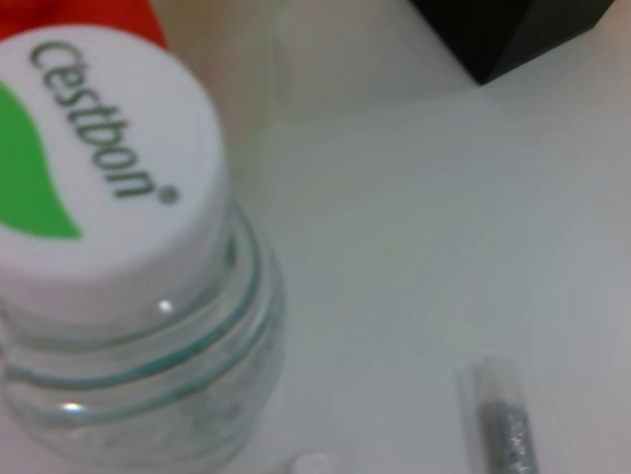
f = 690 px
Input: From this vantage point, how far off is the spot at 221,103?
(A) 175mm (B) 278mm
Output: B
Input: Distance from camera to the spot at 51,114: does it exceed 50mm?
(A) Yes (B) No
Output: A
Input: Need depth of the spot at 297,397 from the camera.
(A) 1251mm (B) 414mm (C) 719mm (D) 238mm
Output: D
Input: How much extra depth does the spot at 603,23 have over the spot at 518,338?
(A) 35mm (B) 66mm (C) 125mm
Output: B
Input: The spot at 113,219 — depth?
(A) 72mm (B) 169mm (C) 110mm
Output: A
Input: Now find how far the spot at 297,397 is from the spot at 51,114.
(A) 334mm (B) 178mm
Output: B
